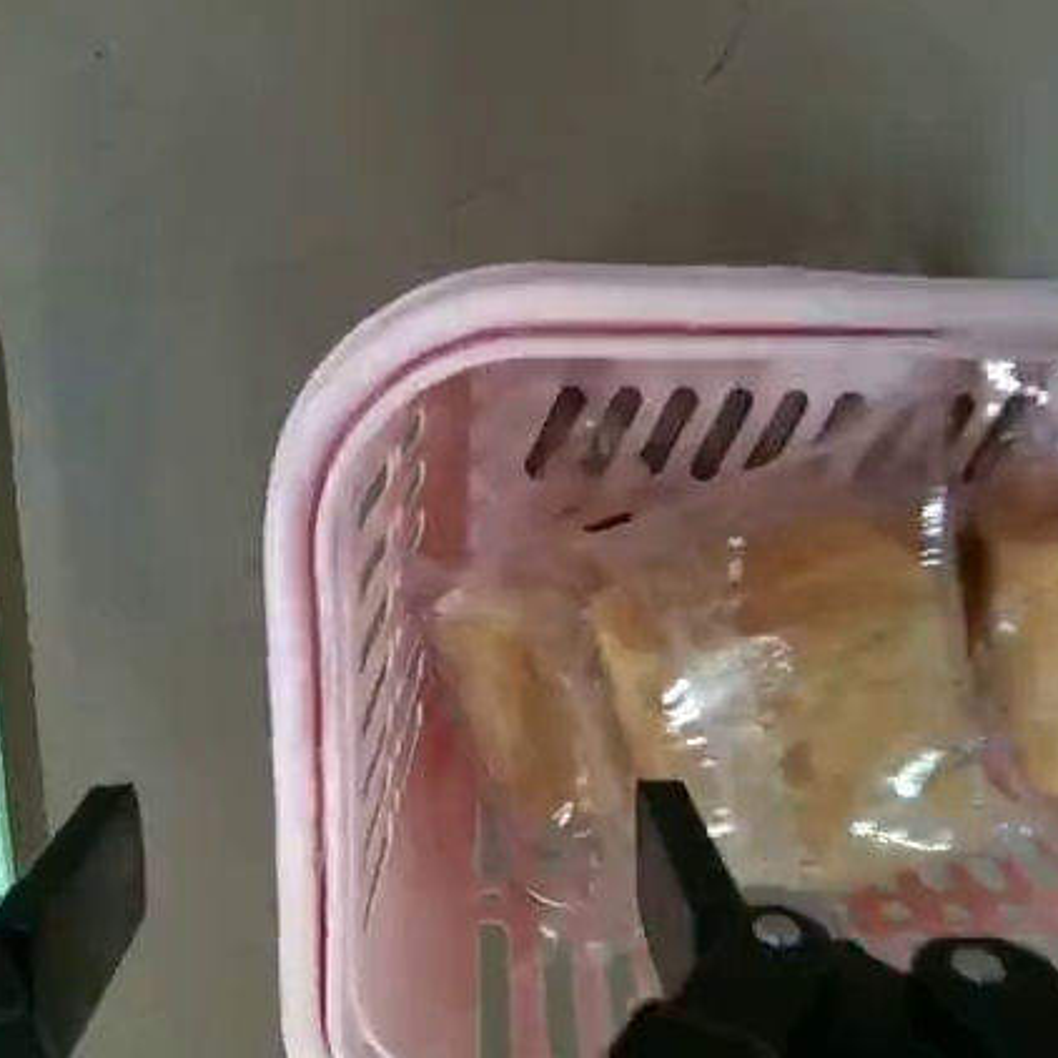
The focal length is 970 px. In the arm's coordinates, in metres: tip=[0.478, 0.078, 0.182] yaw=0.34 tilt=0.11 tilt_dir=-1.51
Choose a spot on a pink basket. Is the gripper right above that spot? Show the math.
Pink basket: pixel (414, 956)
Where the gripper would land: (439, 518)
Error right in the image ~ -0.004 m
Error up in the image ~ -0.086 m
Image right, in the arm's axes = (cos(yaw), sin(yaw)) = (cos(0.34), sin(0.34)) = (0.943, 0.333)
Image up, in the arm's axes = (-sin(yaw), cos(yaw)) = (-0.333, 0.943)
Move = error right * image right + error up * image up = -0.004 * (0.943, 0.333) + (-0.086) * (-0.333, 0.943) = (0.025, -0.082) m
Goal = tip + move = (0.478, 0.078) + (0.025, -0.082) = (0.503, -0.004) m
Distance to move = sqrt(0.025**2 + (-0.082)**2) = 0.086 m
Lined up (within 0.02 m)? 0.086 >= 0.02, so no
